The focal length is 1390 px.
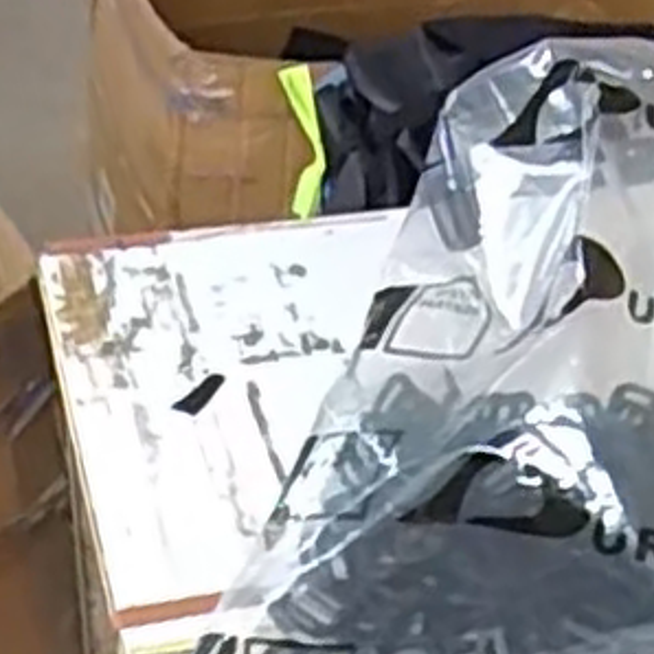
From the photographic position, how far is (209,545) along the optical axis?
0.614 metres

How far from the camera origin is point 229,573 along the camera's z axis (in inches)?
23.45

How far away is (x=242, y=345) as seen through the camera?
0.721m

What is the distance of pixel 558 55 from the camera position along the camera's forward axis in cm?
59.0

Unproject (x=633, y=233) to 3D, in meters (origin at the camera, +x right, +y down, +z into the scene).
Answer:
(0.140, -0.042, 0.634)

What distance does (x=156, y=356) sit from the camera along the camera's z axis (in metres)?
0.714

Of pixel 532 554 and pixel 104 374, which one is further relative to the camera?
pixel 104 374

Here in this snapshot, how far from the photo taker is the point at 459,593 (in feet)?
1.894

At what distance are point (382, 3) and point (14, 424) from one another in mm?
898

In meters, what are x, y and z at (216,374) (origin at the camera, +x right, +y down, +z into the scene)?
(-0.056, 0.024, 0.703)

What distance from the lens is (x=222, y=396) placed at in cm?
69.1

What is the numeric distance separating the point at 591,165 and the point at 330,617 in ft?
0.713

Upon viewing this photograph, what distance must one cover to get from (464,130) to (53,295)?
10.29 inches

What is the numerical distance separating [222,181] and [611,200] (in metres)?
0.729

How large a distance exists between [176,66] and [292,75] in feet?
0.437

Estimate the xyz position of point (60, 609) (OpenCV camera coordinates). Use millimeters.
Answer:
(-257, 272, 1333)

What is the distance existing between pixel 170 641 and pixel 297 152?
0.749 m

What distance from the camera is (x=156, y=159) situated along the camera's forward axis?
54.11 inches

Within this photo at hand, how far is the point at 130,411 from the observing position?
0.681 m
